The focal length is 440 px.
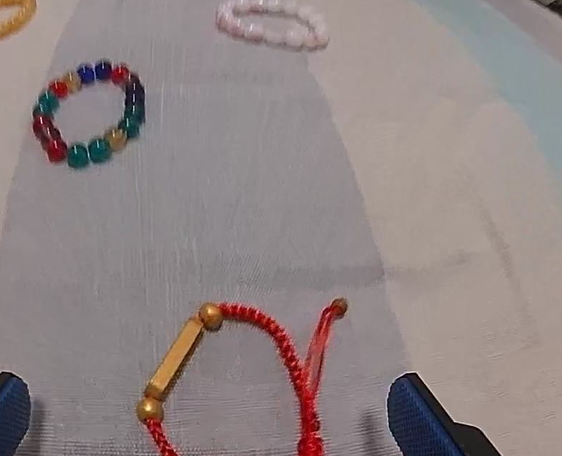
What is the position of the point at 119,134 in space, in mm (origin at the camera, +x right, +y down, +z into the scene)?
(-68, -41, 179)

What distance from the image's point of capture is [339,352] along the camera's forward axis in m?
0.146

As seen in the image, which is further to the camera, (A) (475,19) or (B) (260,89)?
(A) (475,19)

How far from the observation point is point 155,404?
118 mm

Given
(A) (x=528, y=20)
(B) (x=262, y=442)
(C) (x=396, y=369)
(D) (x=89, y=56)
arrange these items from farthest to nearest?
(A) (x=528, y=20)
(D) (x=89, y=56)
(C) (x=396, y=369)
(B) (x=262, y=442)

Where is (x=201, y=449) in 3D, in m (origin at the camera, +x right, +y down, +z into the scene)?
(-0.022, 0.065, 0.117)

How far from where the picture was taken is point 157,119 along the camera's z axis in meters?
0.197

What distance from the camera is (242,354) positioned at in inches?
5.45

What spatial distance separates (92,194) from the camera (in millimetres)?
163

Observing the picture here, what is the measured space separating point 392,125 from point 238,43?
0.104 m

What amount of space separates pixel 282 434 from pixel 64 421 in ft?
0.220

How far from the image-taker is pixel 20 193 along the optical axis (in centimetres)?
15.6

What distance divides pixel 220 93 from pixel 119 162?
0.228 ft

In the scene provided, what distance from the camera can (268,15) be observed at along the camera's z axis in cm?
28.7

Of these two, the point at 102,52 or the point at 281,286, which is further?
the point at 102,52

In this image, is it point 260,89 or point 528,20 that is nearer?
point 260,89

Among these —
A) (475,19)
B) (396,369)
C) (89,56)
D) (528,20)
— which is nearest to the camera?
(396,369)

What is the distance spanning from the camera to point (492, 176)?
0.737 ft

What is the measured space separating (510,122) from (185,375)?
0.260 m

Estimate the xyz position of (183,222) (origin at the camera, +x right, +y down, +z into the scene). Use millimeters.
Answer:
(-37, -2, 165)

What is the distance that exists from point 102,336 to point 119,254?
0.107 ft

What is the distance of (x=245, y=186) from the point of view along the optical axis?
182 millimetres
